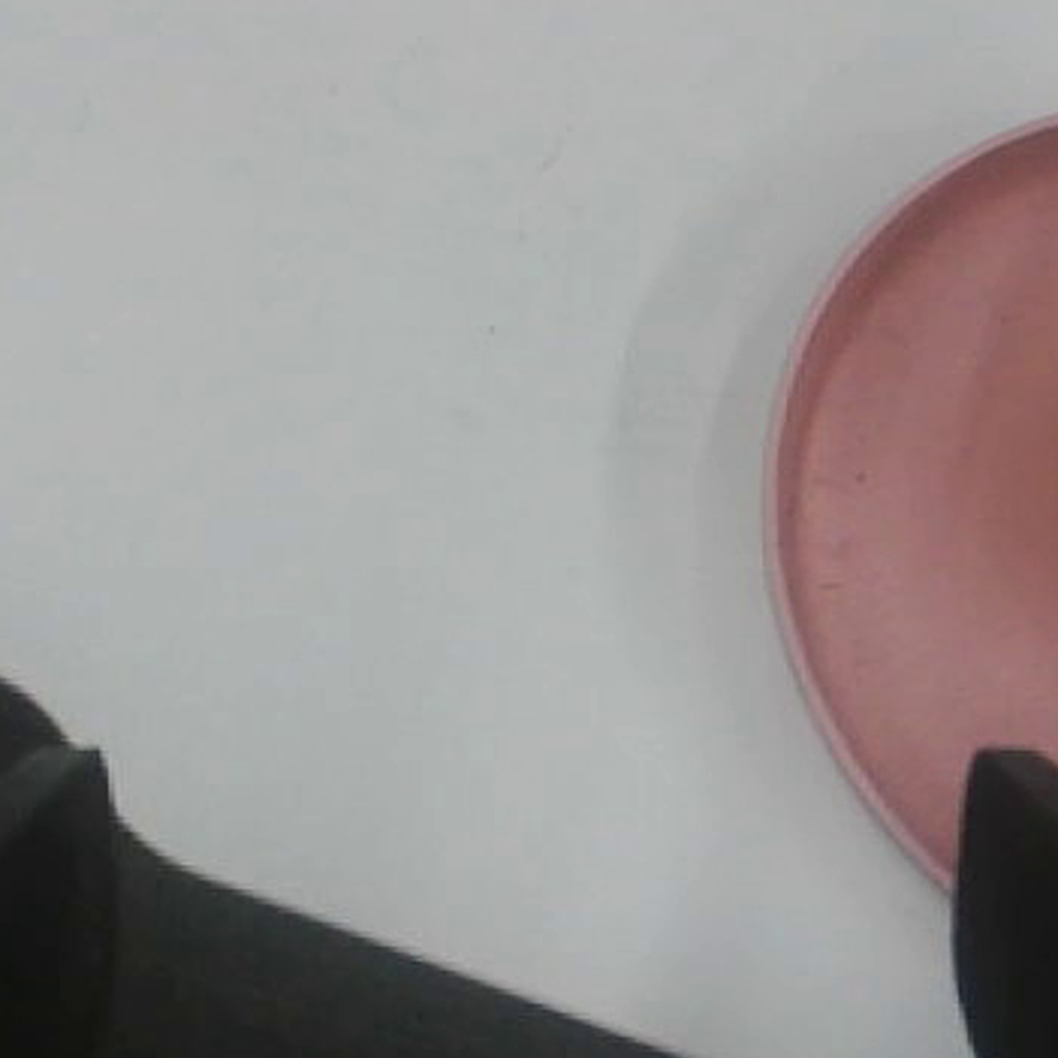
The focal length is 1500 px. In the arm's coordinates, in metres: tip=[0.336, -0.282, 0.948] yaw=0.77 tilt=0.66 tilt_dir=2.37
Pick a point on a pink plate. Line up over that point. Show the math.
Pink plate: at (954, 601)
Going straight down, the gripper lands at: (539, 889)
Error right in the image ≈ 0.092 m
Error up in the image ≈ 0.062 m
Image right, in the arm's axes = (cos(yaw), sin(yaw)) = (cos(0.77), sin(0.77)) = (0.718, 0.696)
Image up, in the arm's axes = (-sin(yaw), cos(yaw)) = (-0.696, 0.718)
Move = error right × image right + error up × image up = 0.092 × (0.718, 0.696) + 0.062 × (-0.696, 0.718) = (0.023, 0.109) m
Target = tip + move = (0.336, -0.282) + (0.023, 0.109) = (0.359, -0.173) m
Distance to move = √(0.023² + 0.109²) = 0.111 m
Lined up to begin with (within 0.02 m)? 0.111 ≥ 0.02, so no
